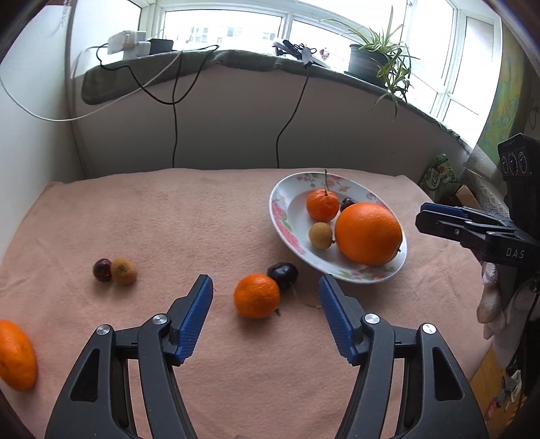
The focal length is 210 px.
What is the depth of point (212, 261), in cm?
19.7
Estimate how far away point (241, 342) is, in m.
0.144
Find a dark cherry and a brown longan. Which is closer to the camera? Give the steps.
Dark cherry: pixel (283, 274), depth ≈ 17.7 cm
Brown longan: pixel (320, 235), depth ≈ 20.8 cm
Comparison: 17.7 < 20.8
Closer: dark cherry
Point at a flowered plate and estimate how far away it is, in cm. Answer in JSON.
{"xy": [280, 216], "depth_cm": 22.1}
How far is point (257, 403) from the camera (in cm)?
10.9
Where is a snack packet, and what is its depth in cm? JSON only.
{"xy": [438, 175], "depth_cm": 60.5}
